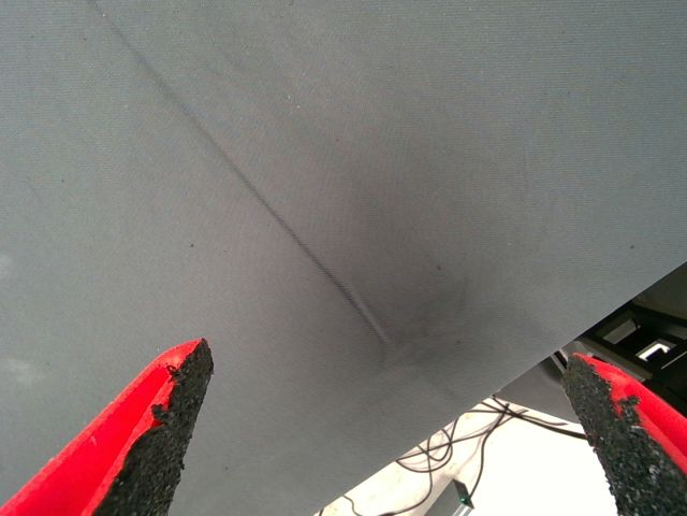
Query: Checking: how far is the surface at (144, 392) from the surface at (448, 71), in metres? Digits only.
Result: 0.182
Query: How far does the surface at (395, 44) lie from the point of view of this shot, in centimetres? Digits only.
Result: 18.9
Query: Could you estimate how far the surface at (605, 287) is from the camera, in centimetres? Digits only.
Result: 22.2
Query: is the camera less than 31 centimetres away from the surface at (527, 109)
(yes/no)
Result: yes
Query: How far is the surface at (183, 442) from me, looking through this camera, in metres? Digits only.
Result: 0.082
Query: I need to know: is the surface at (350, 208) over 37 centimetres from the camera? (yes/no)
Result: no
